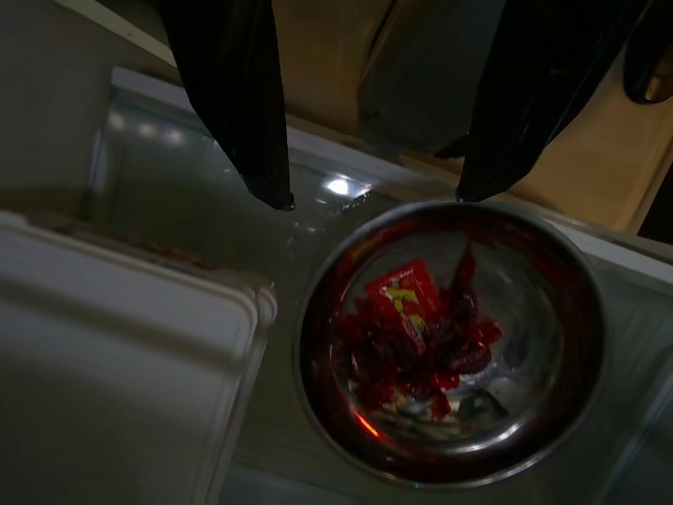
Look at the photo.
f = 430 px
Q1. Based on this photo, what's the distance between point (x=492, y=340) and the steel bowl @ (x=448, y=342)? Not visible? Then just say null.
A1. 3.8 centimeters

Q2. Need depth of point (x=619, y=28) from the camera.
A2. 6.3 centimeters

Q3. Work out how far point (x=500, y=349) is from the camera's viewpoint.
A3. 36.3 centimeters

